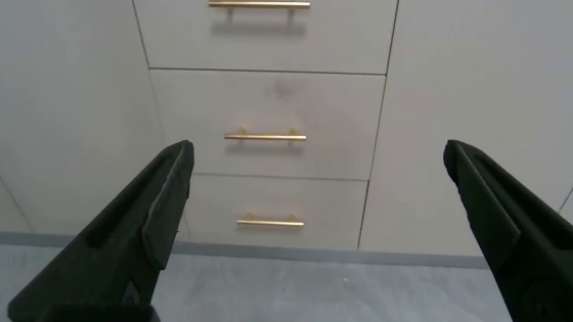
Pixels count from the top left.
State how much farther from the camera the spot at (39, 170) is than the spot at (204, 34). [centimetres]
by 21.7 centimetres
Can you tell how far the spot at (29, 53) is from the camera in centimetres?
Its depth is about 58.2 centimetres.
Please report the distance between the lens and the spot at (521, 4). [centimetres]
It's roughly 46.7 centimetres from the lens.
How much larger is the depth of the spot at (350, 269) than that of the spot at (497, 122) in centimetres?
About 28.5 centimetres.
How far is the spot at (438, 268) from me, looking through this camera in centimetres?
About 86.2 centimetres from the camera.
